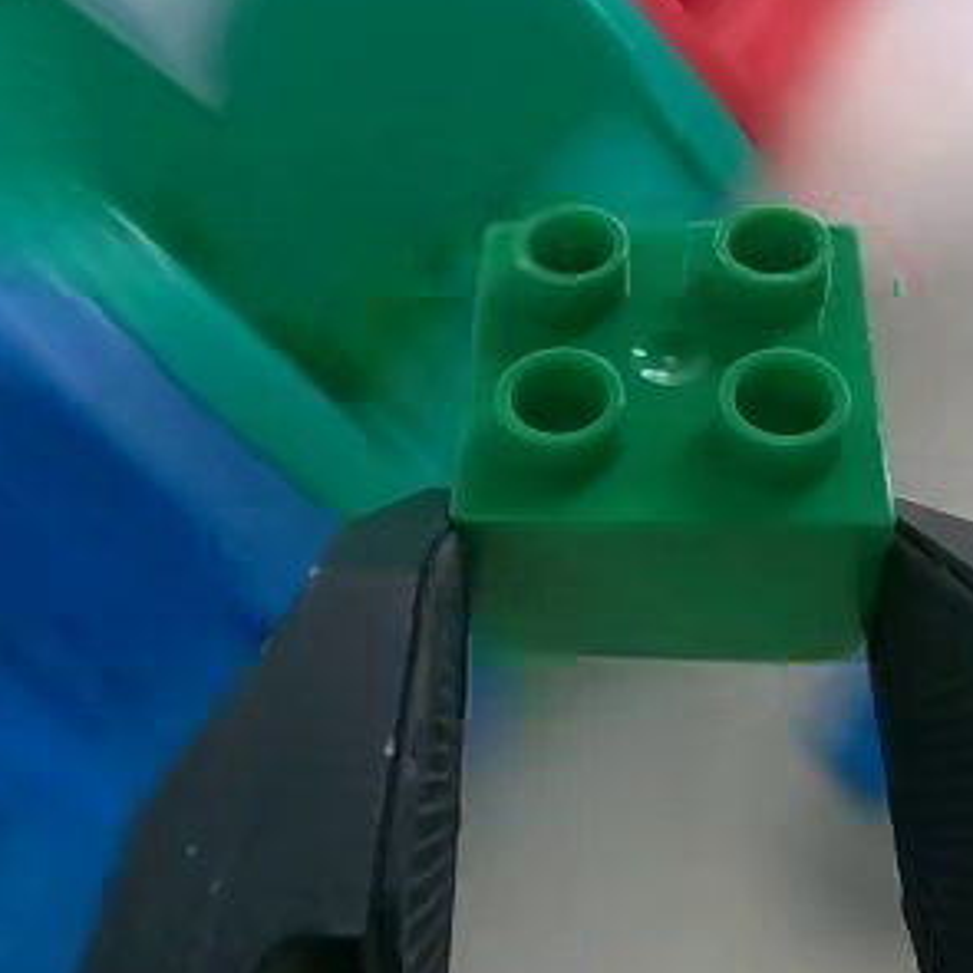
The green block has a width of 3.2 centimeters.
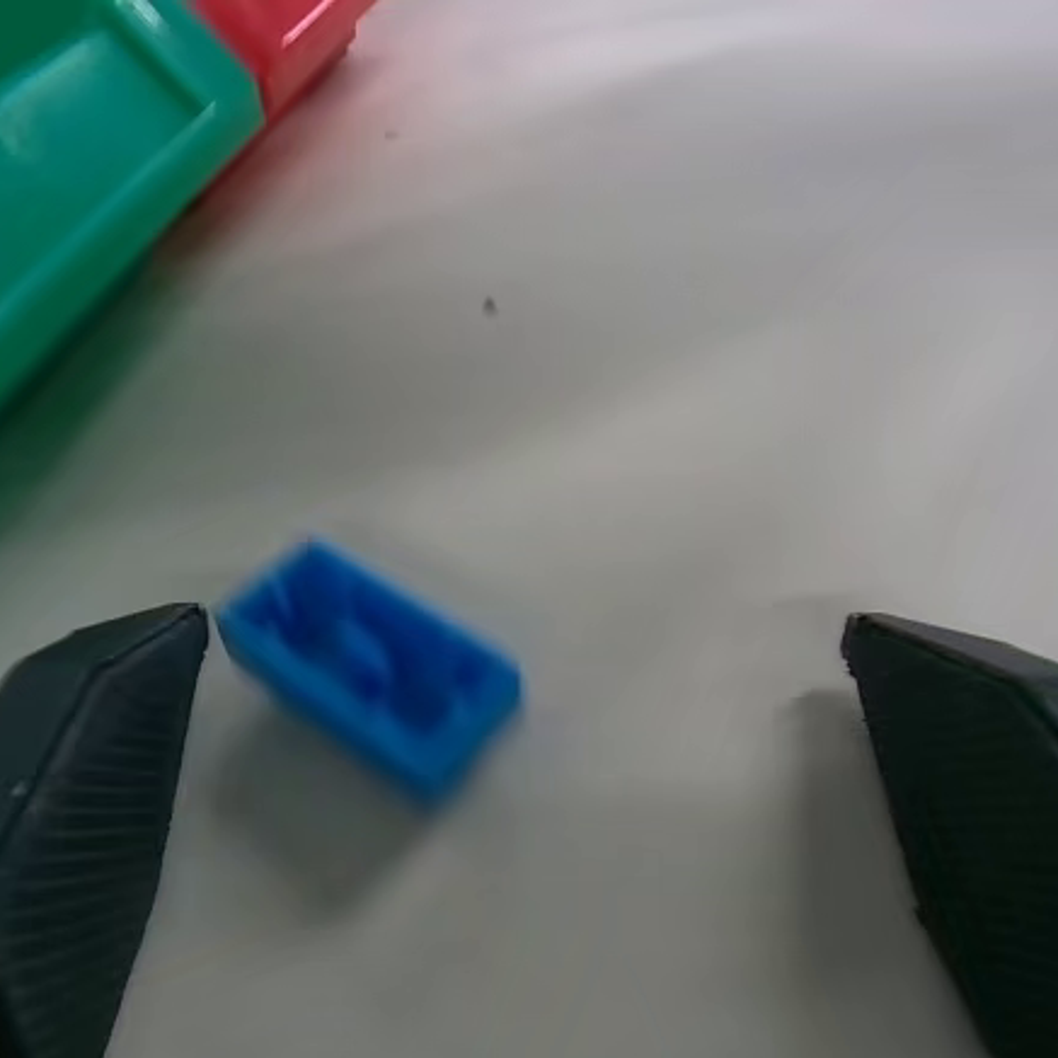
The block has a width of 1.7 centimeters.
